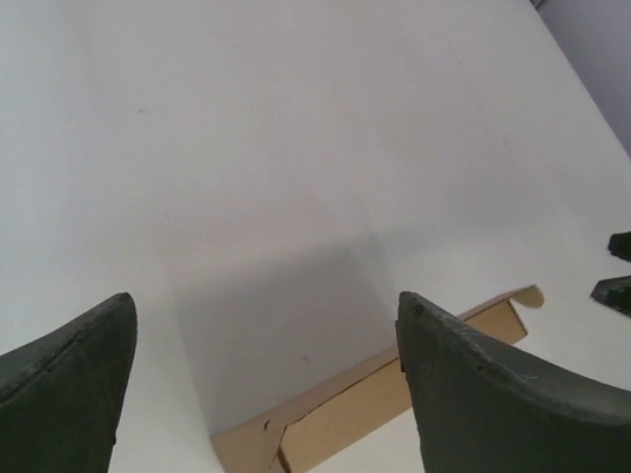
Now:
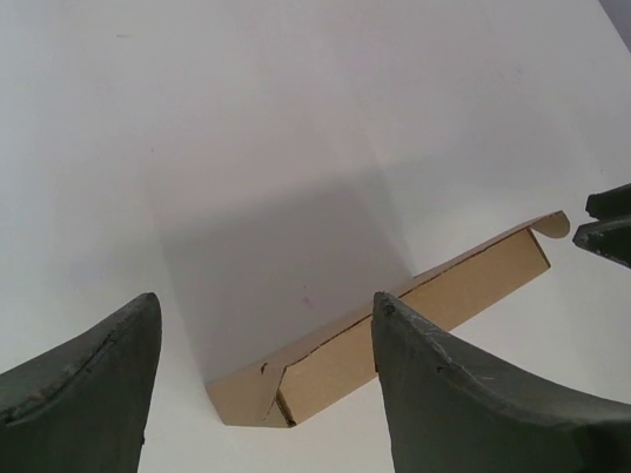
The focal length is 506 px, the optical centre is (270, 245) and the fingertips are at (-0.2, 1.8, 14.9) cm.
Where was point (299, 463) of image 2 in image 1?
out of view
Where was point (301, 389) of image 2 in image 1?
[300, 444]
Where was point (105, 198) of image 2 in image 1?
[123, 260]
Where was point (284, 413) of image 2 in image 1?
[284, 467]
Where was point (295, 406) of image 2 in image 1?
[294, 460]
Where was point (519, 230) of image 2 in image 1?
[499, 301]
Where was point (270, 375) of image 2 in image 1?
[273, 432]
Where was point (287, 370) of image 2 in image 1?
[288, 428]
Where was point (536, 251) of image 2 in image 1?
[514, 320]
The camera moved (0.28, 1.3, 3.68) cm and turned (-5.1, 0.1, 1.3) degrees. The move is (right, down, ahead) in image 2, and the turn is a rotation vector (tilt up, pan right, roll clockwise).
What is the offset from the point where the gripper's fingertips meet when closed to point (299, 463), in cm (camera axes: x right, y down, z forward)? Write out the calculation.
In image 1: out of view, so can't triangulate
Estimated depth: about 35.8 cm
Right of the camera = (x - centre x) * depth / focal length = (299 - 270) * 35.8 / 506 = 2.1 cm
Down from the camera = (y - centre y) * depth / focal length = (463 - 245) * 35.8 / 506 = 15.4 cm
Offset = (right, down, depth) - fingertips = (2.1, 15.4, 35.8) - (-0.2, 1.8, 14.9) = (2.3, 13.6, 20.9) cm
If I closed now, would that point be between the fingertips? no
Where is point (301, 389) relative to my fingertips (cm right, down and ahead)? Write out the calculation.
In image 1: (300, 444)
Lens distortion: small
Without the rotation = (300, 444) rotated by (5.1, -0.1, -1.3) degrees = (302, 393)
Shift in y = 393 - 389 = 4 px, too small to triangulate
Estimated depth: about 23.8 cm
Right of the camera = (x - centre x) * depth / focal length = (301 - 270) * 23.8 / 506 = 1.5 cm
Down from the camera = (y - centre y) * depth / focal length = (389 - 245) * 23.8 / 506 = 6.8 cm
Offset = (right, down, depth) - fingertips = (1.5, 6.8, 23.8) - (-0.2, 1.8, 14.9) = (1.7, 5.0, 8.9) cm
If I closed now, would that point be between the fingertips? no
